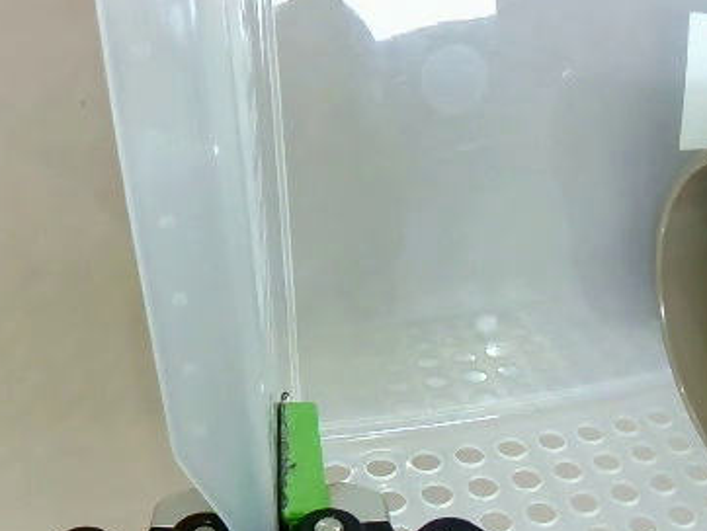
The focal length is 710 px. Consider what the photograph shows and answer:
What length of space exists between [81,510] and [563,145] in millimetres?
227

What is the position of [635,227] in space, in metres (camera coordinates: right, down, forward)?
(0.102, -0.013, 0.243)

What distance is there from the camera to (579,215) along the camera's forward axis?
0.777 feet

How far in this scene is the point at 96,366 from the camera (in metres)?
0.23

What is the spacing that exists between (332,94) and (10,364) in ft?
0.47

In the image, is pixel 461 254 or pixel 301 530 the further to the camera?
pixel 461 254

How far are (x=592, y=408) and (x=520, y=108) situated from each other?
4.29 inches

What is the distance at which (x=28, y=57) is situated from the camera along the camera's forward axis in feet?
0.61

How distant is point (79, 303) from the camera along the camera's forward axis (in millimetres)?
223

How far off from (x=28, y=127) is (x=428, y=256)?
0.439ft

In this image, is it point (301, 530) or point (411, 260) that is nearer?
point (301, 530)

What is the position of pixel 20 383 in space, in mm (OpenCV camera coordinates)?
(-117, 43, 231)

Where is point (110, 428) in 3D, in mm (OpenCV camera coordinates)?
(-88, 61, 245)

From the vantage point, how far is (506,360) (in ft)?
0.79

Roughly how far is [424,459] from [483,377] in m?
0.04

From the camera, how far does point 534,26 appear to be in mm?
208

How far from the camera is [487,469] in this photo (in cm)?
22.3

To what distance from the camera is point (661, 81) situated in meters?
0.22

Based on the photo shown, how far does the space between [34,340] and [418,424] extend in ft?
0.45

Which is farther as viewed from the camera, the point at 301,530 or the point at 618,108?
the point at 618,108

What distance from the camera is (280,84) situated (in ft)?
0.64
